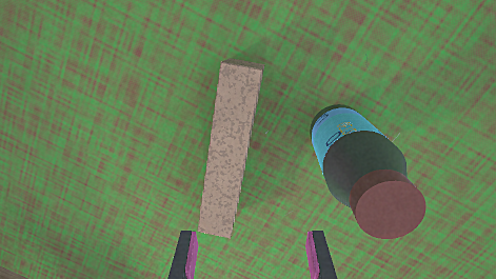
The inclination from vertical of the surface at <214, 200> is 90 deg.
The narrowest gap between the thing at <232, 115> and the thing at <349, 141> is 0.05 metres.
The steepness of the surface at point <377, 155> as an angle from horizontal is 71 deg.
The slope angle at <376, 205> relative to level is 0 deg.
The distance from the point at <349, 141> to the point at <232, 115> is 0.09 metres.
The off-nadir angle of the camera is 18 deg.
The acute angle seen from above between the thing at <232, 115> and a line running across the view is 80 deg.
